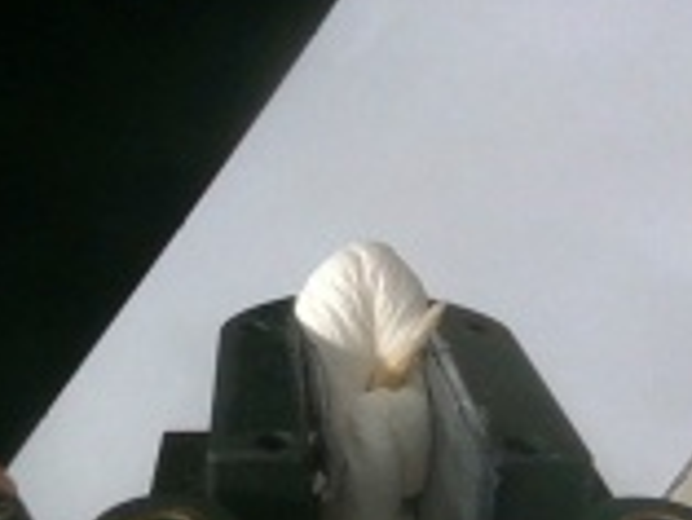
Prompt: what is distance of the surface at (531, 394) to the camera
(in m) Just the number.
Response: 0.088

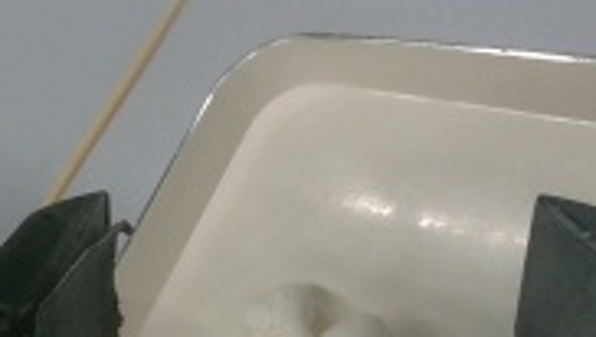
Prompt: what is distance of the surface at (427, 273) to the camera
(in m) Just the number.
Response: 0.194

